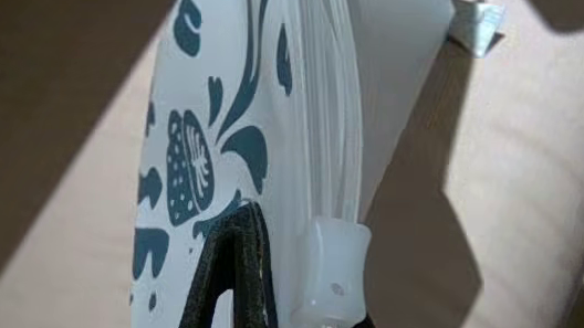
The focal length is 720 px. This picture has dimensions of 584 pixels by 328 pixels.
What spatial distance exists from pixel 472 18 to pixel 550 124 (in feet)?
0.175

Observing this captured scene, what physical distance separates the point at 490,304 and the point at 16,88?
0.258 meters

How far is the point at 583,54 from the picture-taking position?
0.302 meters

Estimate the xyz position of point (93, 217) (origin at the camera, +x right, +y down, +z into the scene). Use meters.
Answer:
(-0.088, 0.024, 0.312)

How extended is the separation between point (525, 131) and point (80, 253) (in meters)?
0.185

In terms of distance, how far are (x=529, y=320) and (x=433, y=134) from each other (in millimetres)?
80

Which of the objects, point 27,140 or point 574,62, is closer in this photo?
point 574,62

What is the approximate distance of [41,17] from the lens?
400mm

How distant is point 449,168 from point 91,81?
0.182m

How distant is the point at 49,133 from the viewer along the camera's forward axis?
0.348 m

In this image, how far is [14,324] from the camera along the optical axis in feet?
0.950

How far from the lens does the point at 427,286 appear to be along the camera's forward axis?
26.0cm

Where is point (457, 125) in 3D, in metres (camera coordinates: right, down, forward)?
(0.063, -0.014, 0.294)

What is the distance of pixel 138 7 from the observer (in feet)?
1.257

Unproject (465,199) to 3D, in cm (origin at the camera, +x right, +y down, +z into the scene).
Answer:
(6.2, 1.4, 27.6)

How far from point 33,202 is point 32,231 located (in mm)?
16

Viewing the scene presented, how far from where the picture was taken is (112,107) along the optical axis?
34.7 centimetres

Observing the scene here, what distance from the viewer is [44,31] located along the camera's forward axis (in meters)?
0.393

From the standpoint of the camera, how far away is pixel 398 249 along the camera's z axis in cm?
27.0
